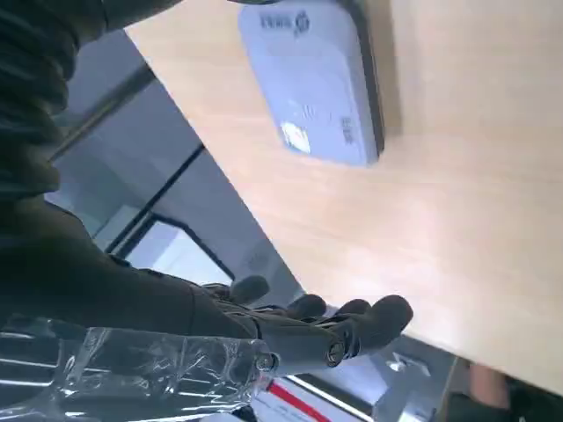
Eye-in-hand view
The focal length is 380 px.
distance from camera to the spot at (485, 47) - 0.199 m
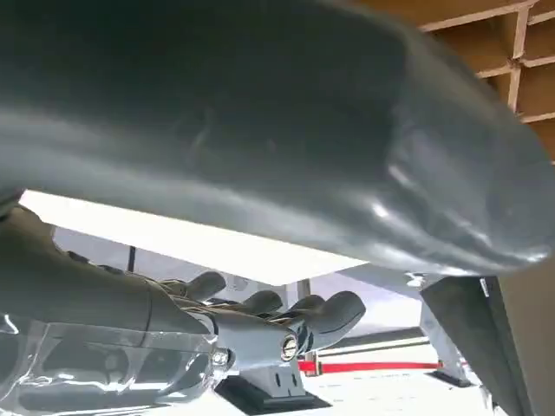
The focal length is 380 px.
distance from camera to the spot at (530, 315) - 0.296 m
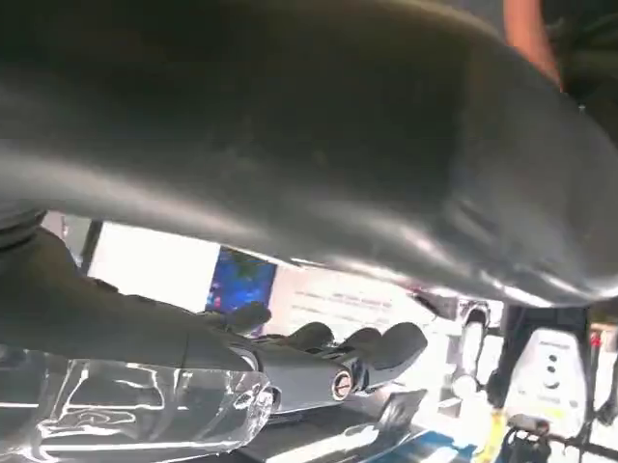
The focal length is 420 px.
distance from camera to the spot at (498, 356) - 1.665 m
